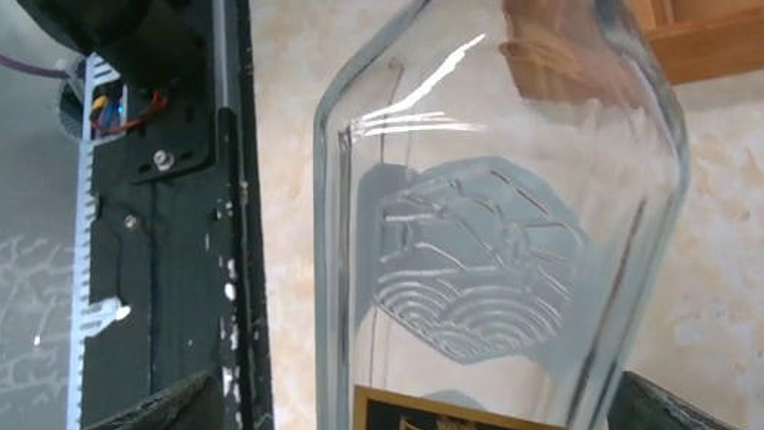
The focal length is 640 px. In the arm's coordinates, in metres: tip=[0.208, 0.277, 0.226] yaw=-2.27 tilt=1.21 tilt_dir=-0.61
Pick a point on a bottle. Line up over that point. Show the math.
Bottle: at (503, 148)
Spot straight below the gripper: (415, 385)
Gap right in the picture: about 0.027 m
Gap up in the picture: about 0.030 m
Picture right, in the arm's axes = (cos(yaw), sin(yaw)) = (cos(-2.27), sin(-2.27)) = (-0.644, -0.765)
Picture up, in the arm's axes = (-sin(yaw), cos(yaw)) = (0.765, -0.644)
Move = gap right * picture right + gap up * picture up = 0.027 * (-0.644, -0.765) + 0.030 * (0.765, -0.644) = (0.006, -0.040) m
Goal = tip + move = (0.208, 0.277) + (0.006, -0.040) = (0.214, 0.237) m
Length of the move = sqrt(0.006^2 + (-0.040)^2) = 0.040 m
Lined up to begin with (within 0.02 m)? 0.040 >= 0.02, so no
